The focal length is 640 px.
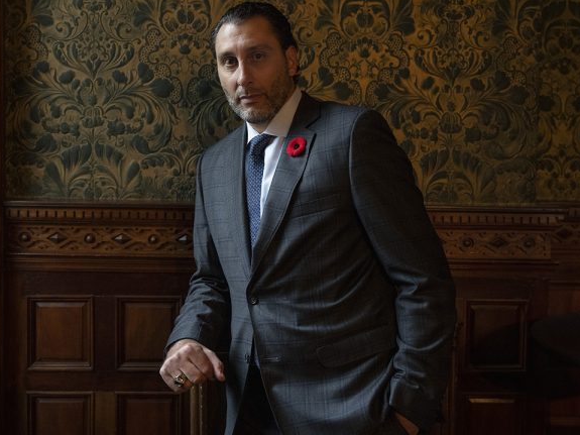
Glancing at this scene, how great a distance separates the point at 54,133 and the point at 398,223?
1213 millimetres

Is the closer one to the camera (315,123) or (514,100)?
(315,123)

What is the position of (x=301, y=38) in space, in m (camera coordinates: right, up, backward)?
(0.04, 0.57, -2.03)

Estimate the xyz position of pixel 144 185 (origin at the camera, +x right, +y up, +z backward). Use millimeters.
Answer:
(-465, 103, -2071)

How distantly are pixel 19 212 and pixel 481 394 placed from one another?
1611 millimetres

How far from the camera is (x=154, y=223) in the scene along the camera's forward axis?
2.06 meters

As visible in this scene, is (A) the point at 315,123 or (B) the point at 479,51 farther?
(B) the point at 479,51

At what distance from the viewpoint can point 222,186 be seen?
162 centimetres

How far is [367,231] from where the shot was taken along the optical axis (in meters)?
1.43

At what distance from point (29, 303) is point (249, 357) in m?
0.95

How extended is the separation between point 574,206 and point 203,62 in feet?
4.63

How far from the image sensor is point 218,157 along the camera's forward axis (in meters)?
1.68

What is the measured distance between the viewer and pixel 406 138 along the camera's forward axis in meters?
2.05

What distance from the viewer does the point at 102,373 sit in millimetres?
2113

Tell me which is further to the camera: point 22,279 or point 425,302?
point 22,279

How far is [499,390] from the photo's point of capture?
2.12 m

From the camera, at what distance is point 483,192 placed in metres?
2.05

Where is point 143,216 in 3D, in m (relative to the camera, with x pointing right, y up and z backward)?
(-0.46, 0.00, -2.05)

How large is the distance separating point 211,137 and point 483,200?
35.4 inches

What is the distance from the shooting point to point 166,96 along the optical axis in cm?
206

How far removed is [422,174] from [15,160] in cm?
130
